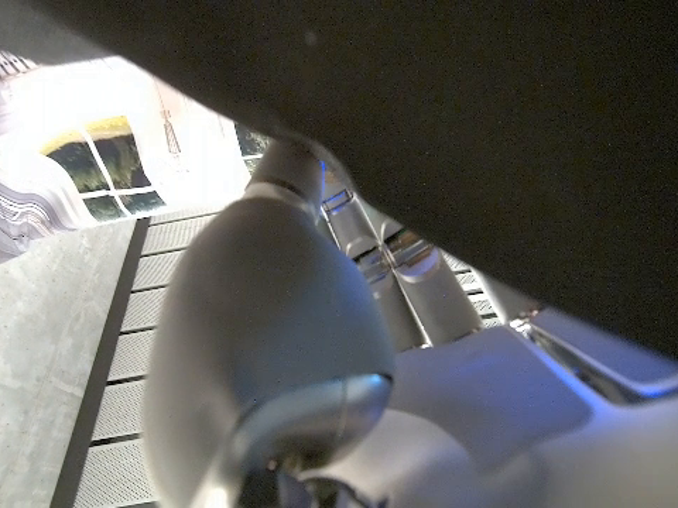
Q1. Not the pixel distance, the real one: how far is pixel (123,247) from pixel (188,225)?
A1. 1.1 feet

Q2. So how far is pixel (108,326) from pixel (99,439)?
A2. 1.4 feet

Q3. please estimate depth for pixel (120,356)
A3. 4.1 feet

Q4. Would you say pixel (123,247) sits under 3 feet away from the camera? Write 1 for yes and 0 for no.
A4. 0

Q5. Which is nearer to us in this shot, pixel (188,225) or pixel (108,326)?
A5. pixel (108,326)

